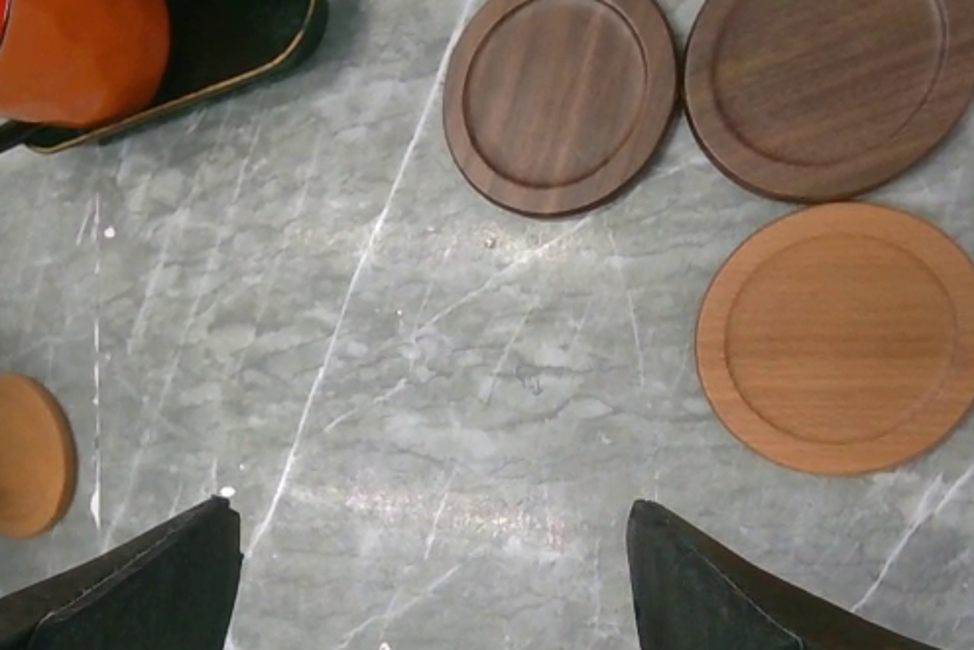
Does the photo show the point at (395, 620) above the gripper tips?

No.

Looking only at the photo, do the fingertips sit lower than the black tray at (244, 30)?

Yes.

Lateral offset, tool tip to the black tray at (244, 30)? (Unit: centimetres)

Approximately 9.1cm to the left.

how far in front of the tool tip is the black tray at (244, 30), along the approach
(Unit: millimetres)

264mm or so.

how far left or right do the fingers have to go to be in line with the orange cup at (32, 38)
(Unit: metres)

0.155m to the left or so.

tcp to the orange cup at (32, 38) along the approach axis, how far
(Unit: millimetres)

207mm more.

